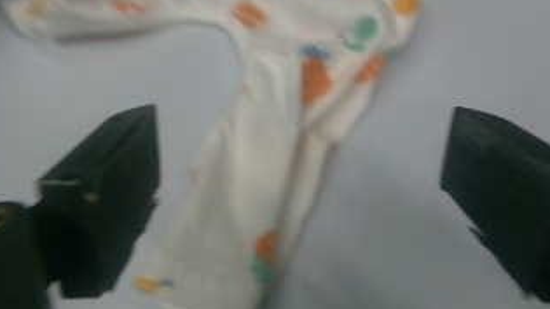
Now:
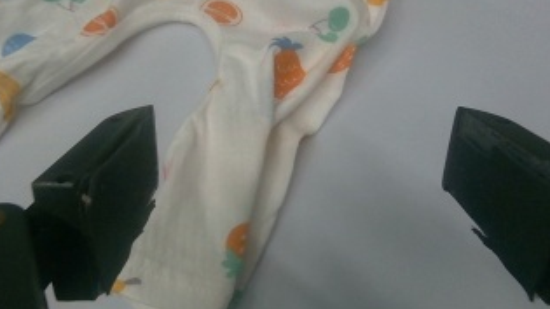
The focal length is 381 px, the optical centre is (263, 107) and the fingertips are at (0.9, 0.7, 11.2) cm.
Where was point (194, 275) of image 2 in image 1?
[224, 279]
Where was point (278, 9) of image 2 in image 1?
[306, 16]
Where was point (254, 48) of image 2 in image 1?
[281, 54]
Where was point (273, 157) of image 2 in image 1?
[300, 166]
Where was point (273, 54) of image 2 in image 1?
[300, 62]
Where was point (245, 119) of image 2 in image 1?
[273, 126]
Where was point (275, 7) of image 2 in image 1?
[303, 14]
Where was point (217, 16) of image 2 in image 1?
[245, 20]
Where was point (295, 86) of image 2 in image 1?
[322, 95]
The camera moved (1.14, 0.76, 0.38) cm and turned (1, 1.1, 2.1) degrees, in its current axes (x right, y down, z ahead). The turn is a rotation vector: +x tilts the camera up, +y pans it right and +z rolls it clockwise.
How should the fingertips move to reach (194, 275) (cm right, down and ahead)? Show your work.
In image 1: (224, 279)
Lens distortion: small
With the camera's turn undone = (224, 279) rotated by (-1, -1.1, -2.1) degrees = (223, 289)
Parallax in x = 223 - 194 = 29 px
Pixels from centre = 223 - 263 = -40 px
Depth = (focal length * move right - pixels from centre * move ahead) / parallax = (381 * 1.14 - (-40) * 0.38) / 29 = (434.34 - (-15.2)) / 29 = 449.54 / 29 = 15.5 cm
Right of the camera = (x - centre x) * depth / focal length = (194 - 263) * 15.5 / 381 = -2.8 cm
Down from the camera = (y - centre y) * depth / focal length = (275 - 107) * 15.5 / 381 = 6.8 cm
Offset = (right, down, depth) - fingertips = (-2.8, 6.8, 15.5) - (0.9, 0.7, 11.2) = (-3.7, 6.1, 4.3) cm
Between the fingers? no
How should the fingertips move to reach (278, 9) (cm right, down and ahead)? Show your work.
In image 1: (306, 16)
Lens distortion: small
With the camera's turn undone = (306, 16) rotated by (-1, -1.1, -2.1) degrees = (295, 22)
Parallax in x = 295 - 278 = 17 px
Pixels from centre = 295 - 263 = 32 px
Depth = (focal length * move right - pixels from centre * move ahead) / parallax = (381 * 1.14 - 32 * 0.38) / 17 = (434.34 - 12.16) / 17 = 422.18 / 17 = 24.8 cm
Right of the camera = (x - centre x) * depth / focal length = (278 - 263) * 24.8 / 381 = 1.0 cm
Down from the camera = (y - centre y) * depth / focal length = (9 - 107) * 24.8 / 381 = -6.4 cm
Offset = (right, down, depth) - fingertips = (1.0, -6.4, 24.8) - (0.9, 0.7, 11.2) = (0.1, -7.1, 13.6) cm
Between the fingers? no
